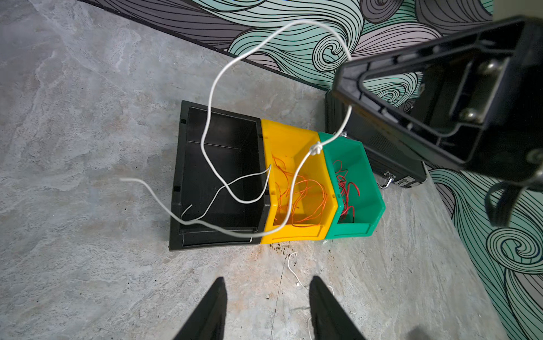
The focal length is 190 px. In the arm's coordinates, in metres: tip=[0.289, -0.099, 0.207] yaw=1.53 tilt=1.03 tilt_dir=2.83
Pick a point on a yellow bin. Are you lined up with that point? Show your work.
Yellow bin: at (287, 140)
Spot straight below the gripper: (204, 287)
Error right in the image ≈ 0.110 m
Error up in the image ≈ 0.225 m
Image right, in the arm's axes = (cos(yaw), sin(yaw)) = (cos(1.53), sin(1.53)) = (0.041, 0.999)
Image up, in the arm's axes = (-sin(yaw), cos(yaw)) = (-0.999, 0.041)
Move = error right × image right + error up × image up = 0.110 × (0.041, 0.999) + 0.225 × (-0.999, 0.041) = (-0.220, 0.119) m
Goal = tip + move = (0.289, -0.099) + (-0.220, 0.119) = (0.069, 0.020) m
Length of the move = √((-0.220)² + 0.119²) = 0.250 m
Lined up (within 0.02 m)? 0.250 ≥ 0.02, so no
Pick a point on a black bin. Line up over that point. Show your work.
Black bin: at (234, 144)
Spot straight below the gripper: (204, 287)
Error right in the image ≈ 0.019 m
Error up in the image ≈ 0.215 m
Image right, in the arm's axes = (cos(yaw), sin(yaw)) = (cos(1.53), sin(1.53)) = (0.041, 0.999)
Image up, in the arm's axes = (-sin(yaw), cos(yaw)) = (-0.999, 0.041)
Move = error right × image right + error up × image up = 0.019 × (0.041, 0.999) + 0.215 × (-0.999, 0.041) = (-0.214, 0.028) m
Goal = tip + move = (0.289, -0.099) + (-0.214, 0.028) = (0.075, -0.071) m
Length of the move = √((-0.214)² + 0.028²) = 0.216 m
Lined up before moving (within 0.02 m)? 0.216 ≥ 0.02, so no
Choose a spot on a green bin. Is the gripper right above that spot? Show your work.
Green bin: at (346, 150)
Spot straight below the gripper: (204, 287)
Error right in the image ≈ 0.257 m
Error up in the image ≈ 0.245 m
Image right, in the arm's axes = (cos(yaw), sin(yaw)) = (cos(1.53), sin(1.53)) = (0.041, 0.999)
Image up, in the arm's axes = (-sin(yaw), cos(yaw)) = (-0.999, 0.041)
Move = error right × image right + error up × image up = 0.257 × (0.041, 0.999) + 0.245 × (-0.999, 0.041) = (-0.234, 0.267) m
Goal = tip + move = (0.289, -0.099) + (-0.234, 0.267) = (0.055, 0.168) m
Length of the move = √((-0.234)² + 0.267²) = 0.355 m
Lined up (within 0.02 m)? 0.355 ≥ 0.02, so no
